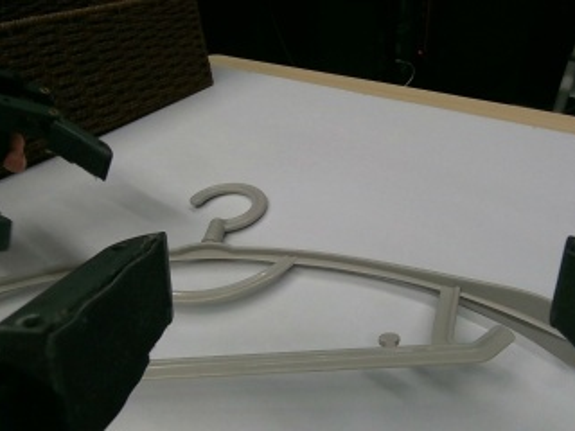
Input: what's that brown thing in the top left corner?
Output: it's a dark brown woven basket.
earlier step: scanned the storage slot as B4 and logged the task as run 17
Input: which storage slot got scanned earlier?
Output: slot B4
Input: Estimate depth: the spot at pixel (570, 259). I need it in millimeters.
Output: roughly 79 millimetres
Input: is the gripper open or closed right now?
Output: it's open
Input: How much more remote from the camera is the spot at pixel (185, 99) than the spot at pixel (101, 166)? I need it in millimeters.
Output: roughly 266 millimetres
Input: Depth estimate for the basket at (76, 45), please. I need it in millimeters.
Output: roughly 413 millimetres
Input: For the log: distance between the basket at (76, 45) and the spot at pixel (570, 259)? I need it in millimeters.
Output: roughly 468 millimetres
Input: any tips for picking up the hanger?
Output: grip it gently by one of its thin bars and lift slowly so the plastic doesn't bend or snap.
